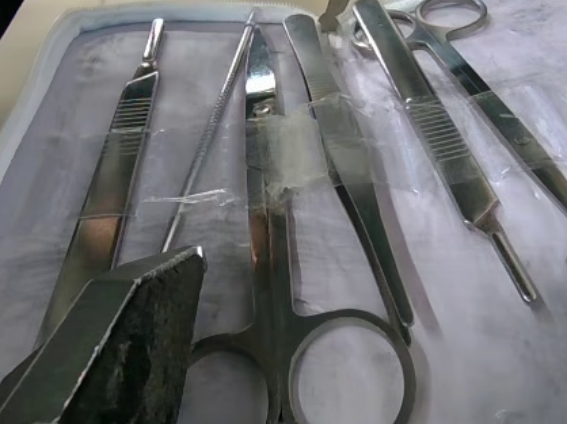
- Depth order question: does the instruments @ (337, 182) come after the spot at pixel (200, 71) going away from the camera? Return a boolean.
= False
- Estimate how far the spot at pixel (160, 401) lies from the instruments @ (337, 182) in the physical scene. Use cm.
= 6.2
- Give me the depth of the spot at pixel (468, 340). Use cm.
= 9.4
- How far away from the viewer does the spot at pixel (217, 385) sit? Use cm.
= 9.5
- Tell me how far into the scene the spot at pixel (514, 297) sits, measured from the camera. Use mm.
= 98
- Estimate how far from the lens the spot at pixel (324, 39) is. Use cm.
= 16.9
